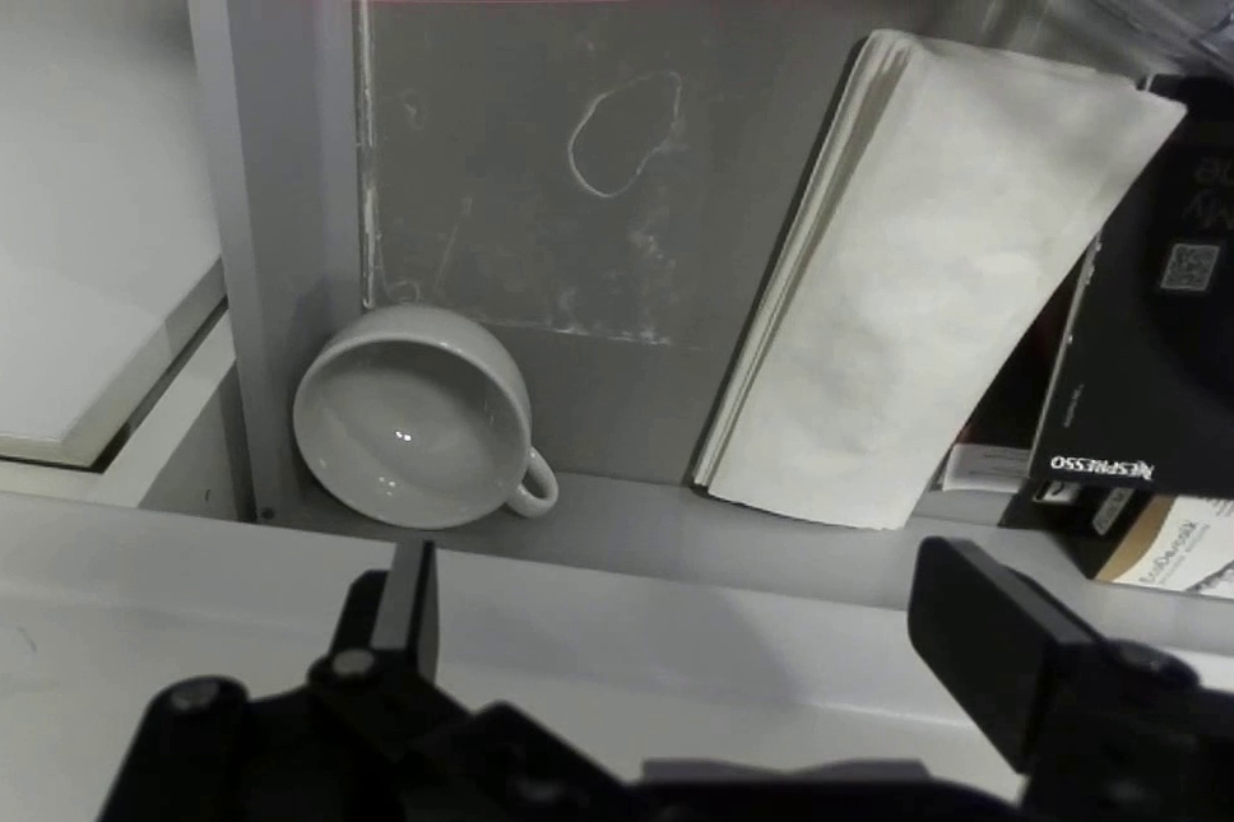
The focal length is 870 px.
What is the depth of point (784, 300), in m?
0.345
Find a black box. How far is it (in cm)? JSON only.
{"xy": [1182, 307], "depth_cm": 31.6}
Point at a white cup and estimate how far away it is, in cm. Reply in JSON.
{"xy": [412, 414], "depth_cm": 38.6}
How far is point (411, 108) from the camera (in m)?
0.328
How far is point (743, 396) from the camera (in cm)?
37.4
